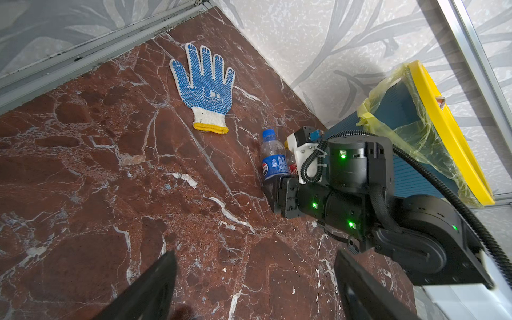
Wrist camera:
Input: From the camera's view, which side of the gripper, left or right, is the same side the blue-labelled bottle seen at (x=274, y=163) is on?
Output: Right
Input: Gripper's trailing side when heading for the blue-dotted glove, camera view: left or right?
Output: Right
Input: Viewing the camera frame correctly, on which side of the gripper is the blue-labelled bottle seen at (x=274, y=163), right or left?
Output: Right
